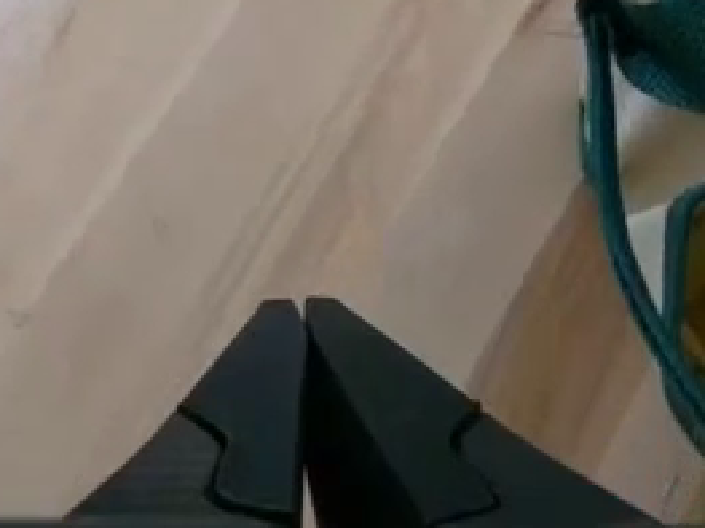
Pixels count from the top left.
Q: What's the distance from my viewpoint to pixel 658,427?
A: 11.0 inches.
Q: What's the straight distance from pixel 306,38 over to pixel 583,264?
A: 4.8 inches.
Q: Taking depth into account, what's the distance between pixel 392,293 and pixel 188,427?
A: 8.7 inches.
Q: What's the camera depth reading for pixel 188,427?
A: 2.8 inches.
